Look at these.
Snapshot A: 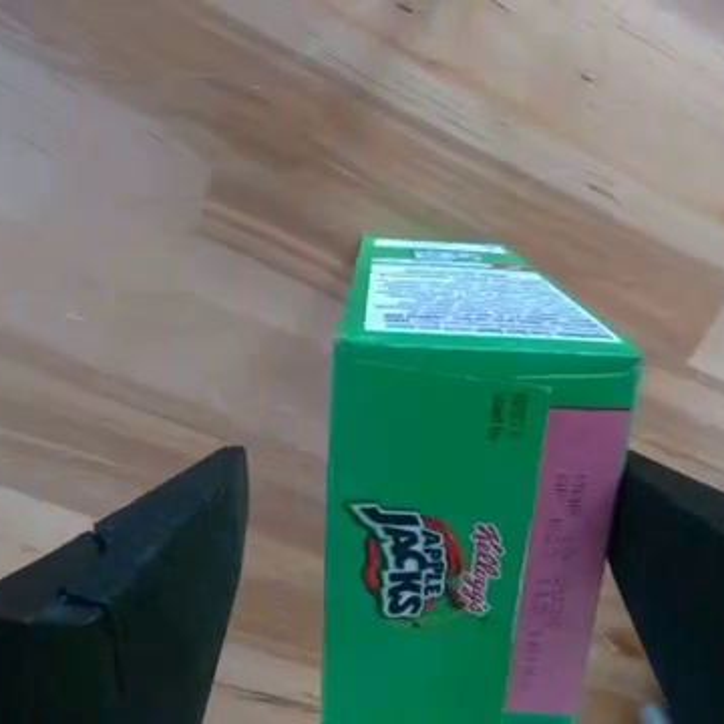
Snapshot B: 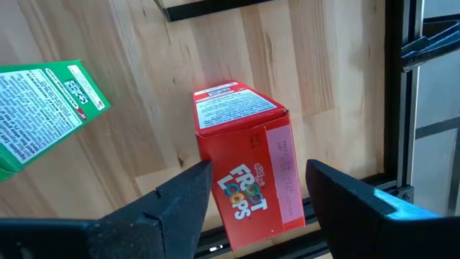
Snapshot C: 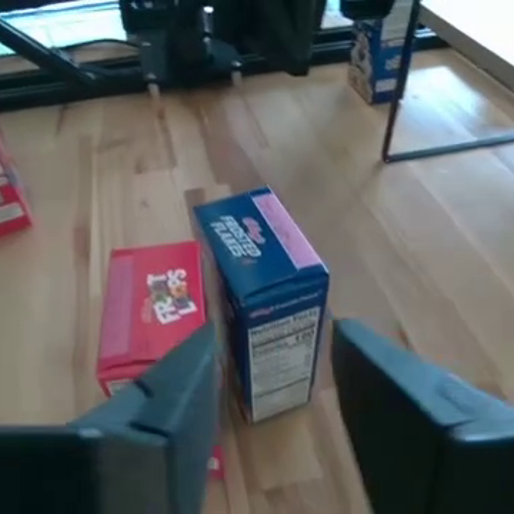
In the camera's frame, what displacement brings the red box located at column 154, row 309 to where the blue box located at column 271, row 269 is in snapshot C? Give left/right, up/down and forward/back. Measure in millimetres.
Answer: right by 50 millimeters, then up by 16 millimeters, then forward by 12 millimeters
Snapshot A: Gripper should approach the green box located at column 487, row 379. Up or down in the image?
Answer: up
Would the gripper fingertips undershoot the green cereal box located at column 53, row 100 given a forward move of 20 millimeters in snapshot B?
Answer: yes
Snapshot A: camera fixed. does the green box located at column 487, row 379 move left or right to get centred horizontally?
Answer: left
